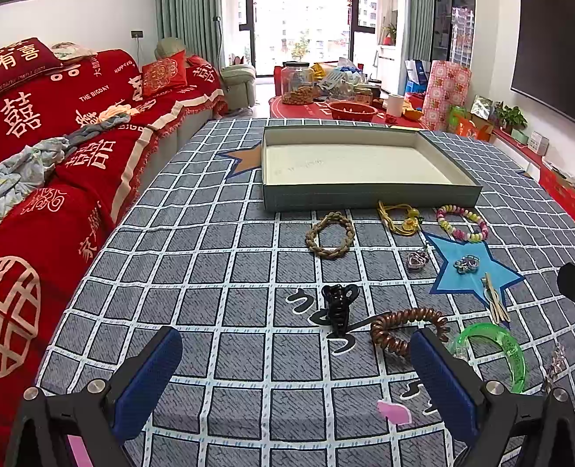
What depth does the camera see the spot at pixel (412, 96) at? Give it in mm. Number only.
2399
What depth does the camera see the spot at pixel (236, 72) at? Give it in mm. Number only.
2206
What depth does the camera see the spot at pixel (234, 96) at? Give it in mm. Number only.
2310
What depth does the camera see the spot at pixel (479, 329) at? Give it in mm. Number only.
171
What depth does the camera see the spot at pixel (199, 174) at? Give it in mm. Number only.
391
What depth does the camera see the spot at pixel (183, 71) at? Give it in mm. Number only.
1810
